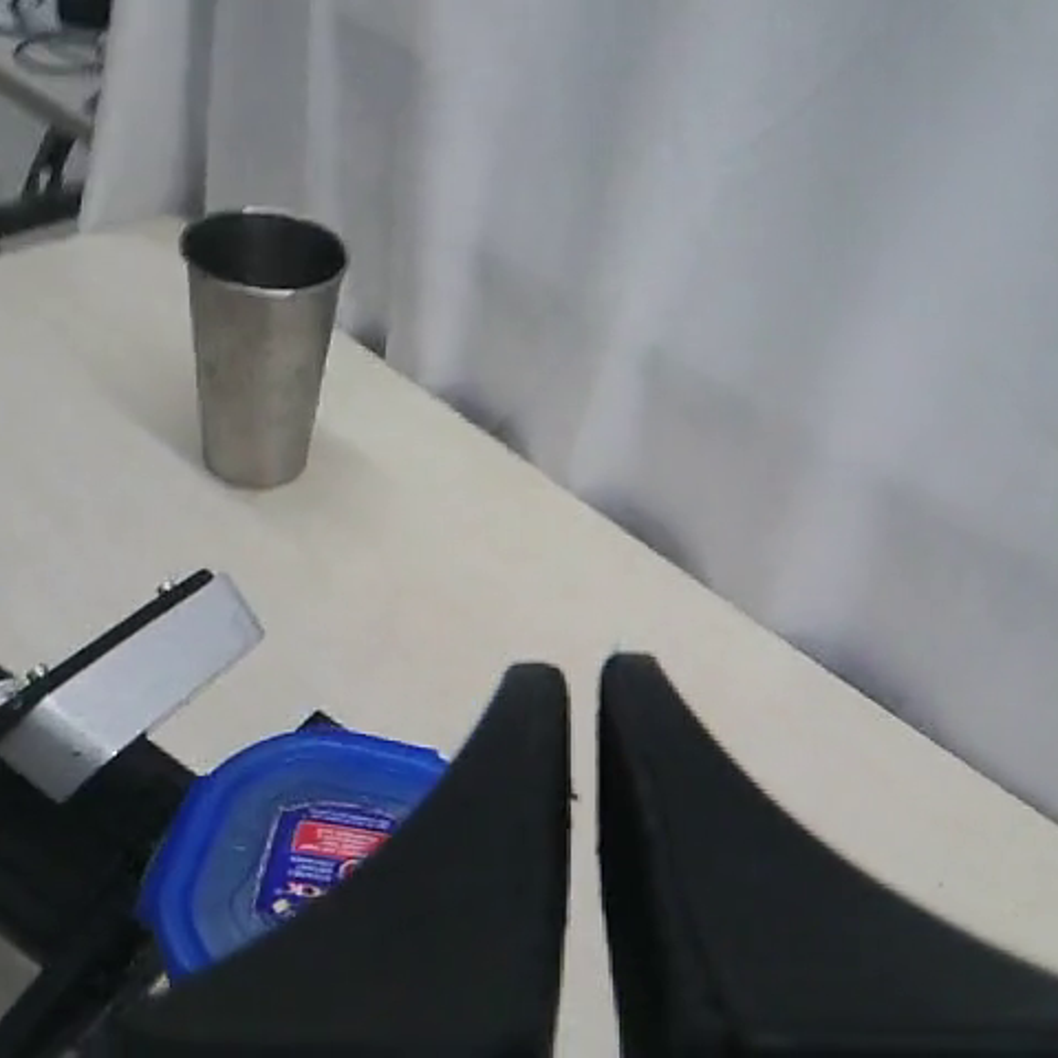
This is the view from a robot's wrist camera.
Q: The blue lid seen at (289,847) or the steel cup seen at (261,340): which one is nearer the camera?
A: The nearer one is the blue lid.
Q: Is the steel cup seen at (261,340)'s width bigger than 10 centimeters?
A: nope
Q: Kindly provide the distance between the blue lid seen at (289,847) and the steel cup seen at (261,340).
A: Close to 38.6 centimeters.
